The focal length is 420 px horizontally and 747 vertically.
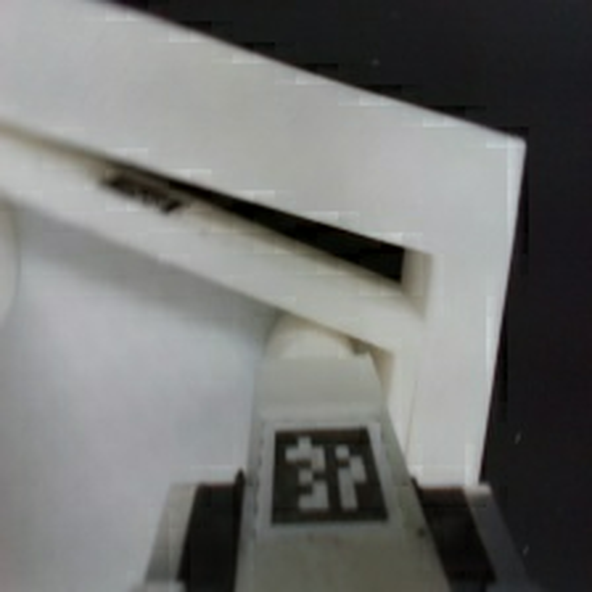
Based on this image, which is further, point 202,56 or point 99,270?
point 99,270

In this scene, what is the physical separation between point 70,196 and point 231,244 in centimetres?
4.3

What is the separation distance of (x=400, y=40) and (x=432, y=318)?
0.168 feet

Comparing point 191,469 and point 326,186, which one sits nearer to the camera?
point 326,186

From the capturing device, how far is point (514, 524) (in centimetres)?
14.9

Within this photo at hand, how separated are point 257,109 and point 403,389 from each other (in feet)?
0.186

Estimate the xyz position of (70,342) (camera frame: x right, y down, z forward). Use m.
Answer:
(-0.077, 0.010, 0.140)

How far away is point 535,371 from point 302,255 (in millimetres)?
86

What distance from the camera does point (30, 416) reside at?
143mm

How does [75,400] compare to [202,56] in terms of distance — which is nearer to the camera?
[202,56]

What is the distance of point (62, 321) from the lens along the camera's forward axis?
13.9 centimetres

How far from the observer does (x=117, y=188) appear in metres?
0.111

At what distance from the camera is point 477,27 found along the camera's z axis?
12.9cm

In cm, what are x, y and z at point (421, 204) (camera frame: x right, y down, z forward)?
(3.1, -1.3, 10.8)

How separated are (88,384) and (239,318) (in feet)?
0.174

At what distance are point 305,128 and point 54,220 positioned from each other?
86 millimetres

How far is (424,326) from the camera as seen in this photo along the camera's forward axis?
0.365 feet

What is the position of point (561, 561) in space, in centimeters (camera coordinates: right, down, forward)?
(9.4, 5.5, 15.1)

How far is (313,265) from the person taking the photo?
0.111 m

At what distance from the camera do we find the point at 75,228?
135 millimetres

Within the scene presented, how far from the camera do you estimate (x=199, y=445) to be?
5.67 inches
